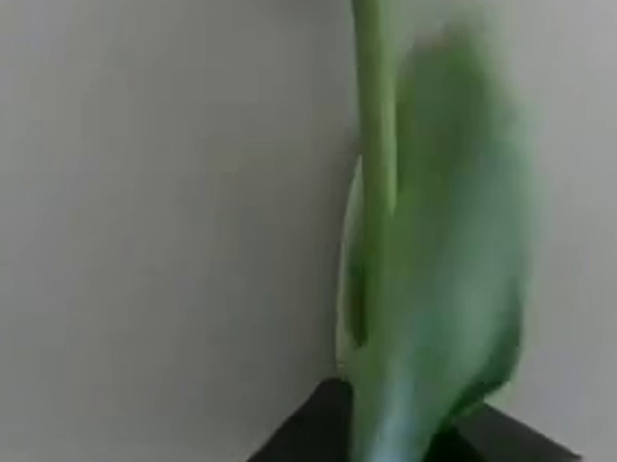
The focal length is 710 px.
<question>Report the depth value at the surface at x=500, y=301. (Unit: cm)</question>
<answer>I'd say 9cm.</answer>
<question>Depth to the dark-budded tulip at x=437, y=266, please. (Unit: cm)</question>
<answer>Estimated at 9cm.</answer>
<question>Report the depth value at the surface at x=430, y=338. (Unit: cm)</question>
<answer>Depth: 9cm.</answer>
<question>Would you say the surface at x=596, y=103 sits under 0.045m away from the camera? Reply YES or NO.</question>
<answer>NO</answer>
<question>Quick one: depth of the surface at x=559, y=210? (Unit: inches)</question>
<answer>Looks like 4in.</answer>
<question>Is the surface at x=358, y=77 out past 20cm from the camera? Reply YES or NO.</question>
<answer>NO</answer>
